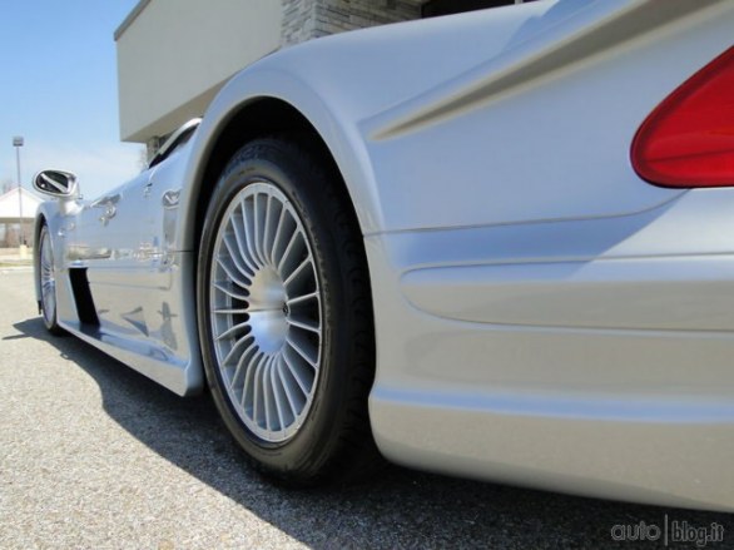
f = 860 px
Is the breadth of the black tire at pixel (335, 310) smaller than 0.23 meters?
no
How far does the black tire at pixel (335, 310) extend at its longest (metres)? Roughly is fine.
0.7 meters
